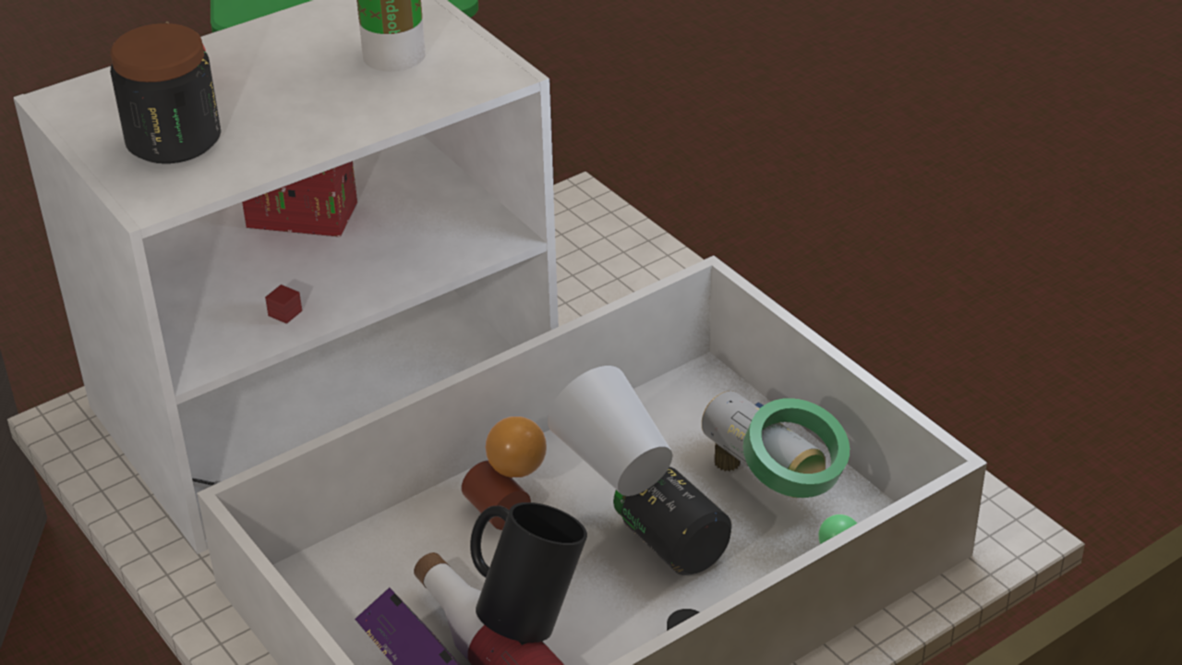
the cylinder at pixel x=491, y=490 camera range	1.81m
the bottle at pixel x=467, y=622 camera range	1.67m
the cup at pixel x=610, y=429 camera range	1.74m
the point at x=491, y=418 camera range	1.88m
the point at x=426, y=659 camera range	1.58m
